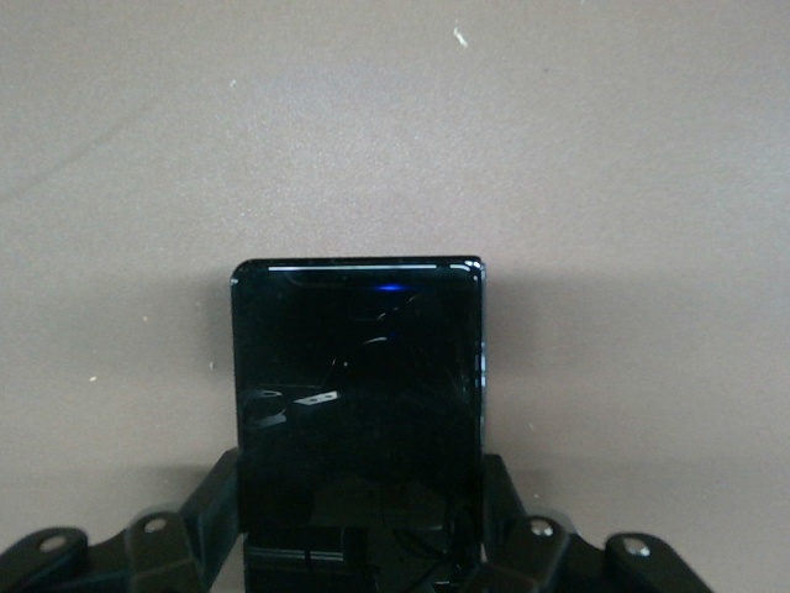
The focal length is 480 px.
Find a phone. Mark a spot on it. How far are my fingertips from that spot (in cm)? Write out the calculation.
Where the fingertips would meet: at (366, 472), depth ≈ 16.4 cm
Phone: at (361, 352), depth ≈ 13.0 cm
Ahead = object depth - fingertip depth = 13.0 - 16.4 = -3.4 cm
Right of the fingertips ≈ 0.1 cm
Down from the fingertips ≈ -4.5 cm
Distance = sqrt(ahead^2 + right^2 + down^2) = sqrt((-3.4)^2 + 0.1^2 + (-4.5)^2) = 5.6 cm
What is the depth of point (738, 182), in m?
0.143
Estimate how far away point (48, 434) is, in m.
0.148
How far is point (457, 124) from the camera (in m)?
0.141
